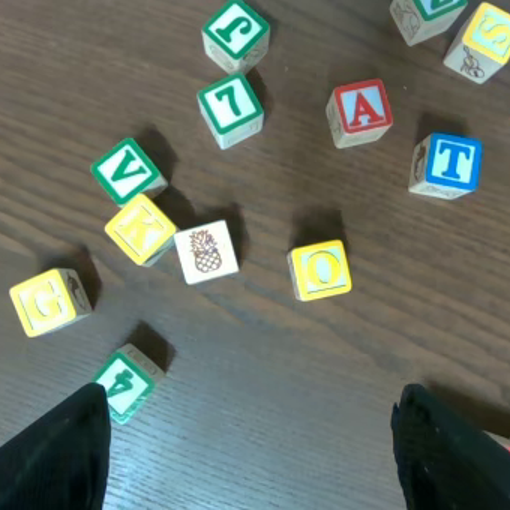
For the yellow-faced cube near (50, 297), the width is 37 millimeters.
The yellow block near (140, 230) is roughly 32 millimeters across.
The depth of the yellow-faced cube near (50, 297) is 271 millimeters.
